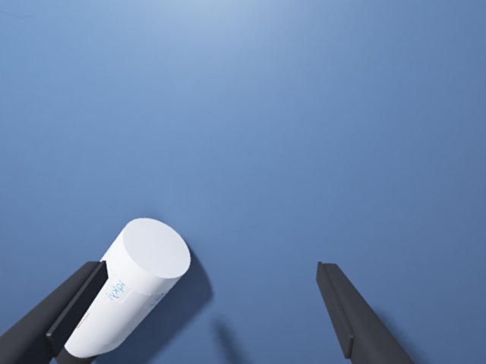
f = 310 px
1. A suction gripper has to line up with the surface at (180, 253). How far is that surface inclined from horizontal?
~90 deg.
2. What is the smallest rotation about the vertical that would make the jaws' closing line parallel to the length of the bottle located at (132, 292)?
~52 deg.
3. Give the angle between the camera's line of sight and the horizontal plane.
~69 deg.
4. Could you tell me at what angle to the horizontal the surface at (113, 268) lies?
~29 deg.
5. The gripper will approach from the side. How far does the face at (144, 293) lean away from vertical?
~58 deg.
